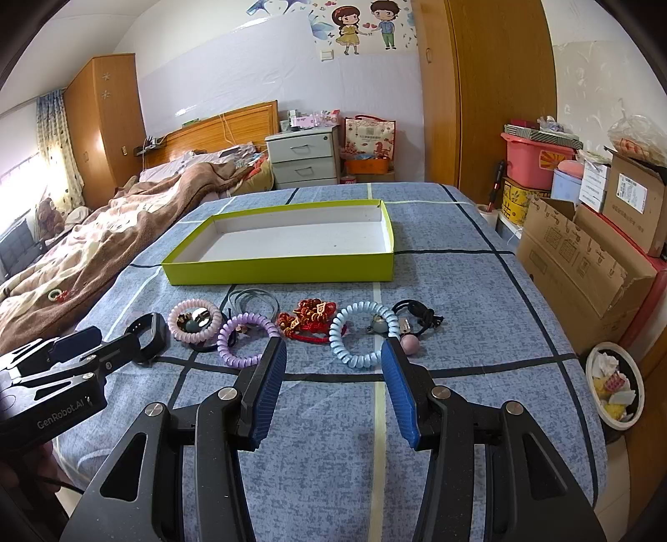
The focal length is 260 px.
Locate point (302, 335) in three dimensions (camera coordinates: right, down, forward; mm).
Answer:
(-24, 46, 209)

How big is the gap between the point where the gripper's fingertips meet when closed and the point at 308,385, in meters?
0.056

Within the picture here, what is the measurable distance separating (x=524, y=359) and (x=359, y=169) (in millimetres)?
1655

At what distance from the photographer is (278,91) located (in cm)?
150.1

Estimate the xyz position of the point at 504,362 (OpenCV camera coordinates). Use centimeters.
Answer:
(13.2, 6.3, 15.6)

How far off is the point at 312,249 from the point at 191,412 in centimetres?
25.9

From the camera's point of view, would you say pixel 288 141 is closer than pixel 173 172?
Yes

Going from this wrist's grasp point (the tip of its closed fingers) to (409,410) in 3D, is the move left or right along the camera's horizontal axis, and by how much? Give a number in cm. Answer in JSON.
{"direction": "right", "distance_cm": 2.3}

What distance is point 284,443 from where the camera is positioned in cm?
13.3

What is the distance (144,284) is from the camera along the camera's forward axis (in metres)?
0.293

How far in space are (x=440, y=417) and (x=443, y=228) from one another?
1.024 feet

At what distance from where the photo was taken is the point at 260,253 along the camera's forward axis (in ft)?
1.056

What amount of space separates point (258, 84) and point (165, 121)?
3.259ft

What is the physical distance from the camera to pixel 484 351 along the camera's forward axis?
16.9cm

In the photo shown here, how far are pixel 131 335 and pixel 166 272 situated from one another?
0.160 metres

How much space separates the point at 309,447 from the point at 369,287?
0.160 metres

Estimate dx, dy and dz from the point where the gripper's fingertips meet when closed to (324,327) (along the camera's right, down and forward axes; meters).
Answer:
(-0.007, 0.001, 0.073)

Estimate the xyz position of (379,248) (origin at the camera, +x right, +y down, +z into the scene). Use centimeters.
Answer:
(5.7, -3.7, 30.2)

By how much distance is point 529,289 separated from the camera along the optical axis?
0.215 metres

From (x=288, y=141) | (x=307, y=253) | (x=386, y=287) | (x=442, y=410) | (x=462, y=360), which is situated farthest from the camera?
(x=288, y=141)

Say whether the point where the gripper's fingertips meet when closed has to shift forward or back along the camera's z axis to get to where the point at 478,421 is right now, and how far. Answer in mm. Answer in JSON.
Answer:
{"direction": "back", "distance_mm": 66}

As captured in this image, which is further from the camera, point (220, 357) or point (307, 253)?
point (307, 253)

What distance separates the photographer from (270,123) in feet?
5.136

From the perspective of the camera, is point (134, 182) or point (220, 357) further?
point (134, 182)

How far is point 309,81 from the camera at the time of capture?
4.717 ft

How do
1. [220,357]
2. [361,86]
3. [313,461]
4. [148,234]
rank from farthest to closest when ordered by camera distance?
1. [361,86]
2. [148,234]
3. [220,357]
4. [313,461]

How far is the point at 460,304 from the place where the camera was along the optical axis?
0.214 metres
